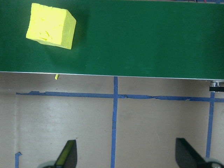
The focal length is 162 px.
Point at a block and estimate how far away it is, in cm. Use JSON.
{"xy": [51, 26], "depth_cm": 27.0}
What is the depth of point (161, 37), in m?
0.323
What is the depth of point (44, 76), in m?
0.406
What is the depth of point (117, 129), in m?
0.410
